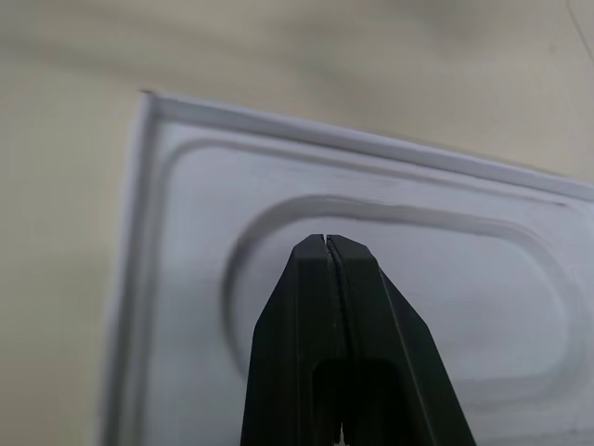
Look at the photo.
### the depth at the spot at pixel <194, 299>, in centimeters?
9.8 cm

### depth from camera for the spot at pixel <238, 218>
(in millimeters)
110 mm

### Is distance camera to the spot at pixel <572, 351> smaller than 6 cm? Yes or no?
no

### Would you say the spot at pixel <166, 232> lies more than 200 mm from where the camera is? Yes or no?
no

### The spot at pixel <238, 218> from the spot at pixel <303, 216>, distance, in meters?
0.021 m

